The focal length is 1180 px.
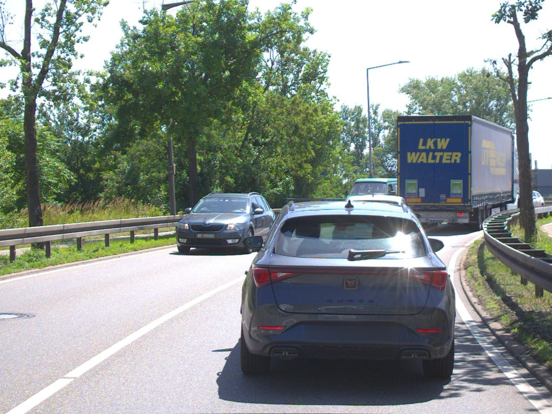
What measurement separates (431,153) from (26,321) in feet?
92.3

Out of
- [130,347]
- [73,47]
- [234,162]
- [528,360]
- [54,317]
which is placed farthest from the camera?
[234,162]

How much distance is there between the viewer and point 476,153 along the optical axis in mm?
39522

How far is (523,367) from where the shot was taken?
10.6m

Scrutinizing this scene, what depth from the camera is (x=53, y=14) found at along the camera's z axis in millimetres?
25331

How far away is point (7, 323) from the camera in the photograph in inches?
524

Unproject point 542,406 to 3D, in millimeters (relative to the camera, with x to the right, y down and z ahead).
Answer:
(1924, 1428, 8525)

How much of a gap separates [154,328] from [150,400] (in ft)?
14.3

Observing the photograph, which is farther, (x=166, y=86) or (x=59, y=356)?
(x=166, y=86)

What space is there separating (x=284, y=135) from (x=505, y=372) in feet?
142

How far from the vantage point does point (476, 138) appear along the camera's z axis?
39.5 metres

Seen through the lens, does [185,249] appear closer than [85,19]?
No

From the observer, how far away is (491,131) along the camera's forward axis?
42091 millimetres

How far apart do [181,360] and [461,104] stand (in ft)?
99.4

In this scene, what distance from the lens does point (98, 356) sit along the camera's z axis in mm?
10842

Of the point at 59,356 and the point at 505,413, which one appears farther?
the point at 59,356

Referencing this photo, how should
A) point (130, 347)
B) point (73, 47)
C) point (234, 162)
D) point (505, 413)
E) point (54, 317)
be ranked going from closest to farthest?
point (505, 413), point (130, 347), point (54, 317), point (73, 47), point (234, 162)

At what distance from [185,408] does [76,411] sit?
0.76 m

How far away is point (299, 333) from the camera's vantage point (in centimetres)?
859

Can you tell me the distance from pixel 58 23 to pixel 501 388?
1829cm

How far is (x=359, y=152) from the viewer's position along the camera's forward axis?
220ft

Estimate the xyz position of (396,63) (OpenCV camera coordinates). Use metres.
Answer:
(6.89, -8.13, 67.28)

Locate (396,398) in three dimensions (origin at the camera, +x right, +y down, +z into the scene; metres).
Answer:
(0.91, 1.43, 8.86)
